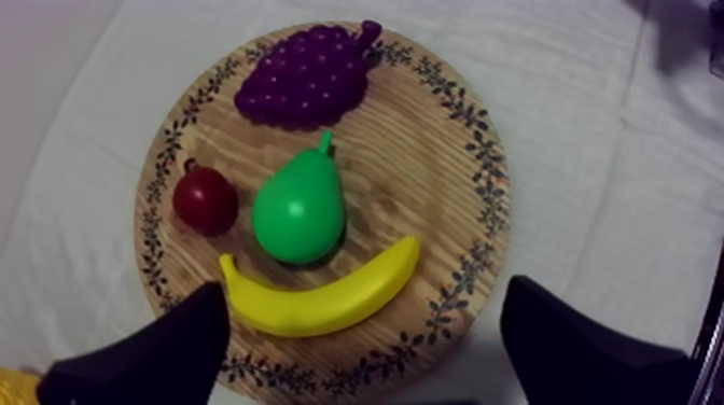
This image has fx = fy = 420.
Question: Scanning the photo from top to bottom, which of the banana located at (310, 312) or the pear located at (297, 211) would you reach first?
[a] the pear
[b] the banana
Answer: a

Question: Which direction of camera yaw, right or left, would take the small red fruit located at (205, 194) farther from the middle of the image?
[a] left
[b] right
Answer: b

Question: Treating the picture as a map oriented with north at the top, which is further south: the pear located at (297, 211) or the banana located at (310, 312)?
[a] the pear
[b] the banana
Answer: b

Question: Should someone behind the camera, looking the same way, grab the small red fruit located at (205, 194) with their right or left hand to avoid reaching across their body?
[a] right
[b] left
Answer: b

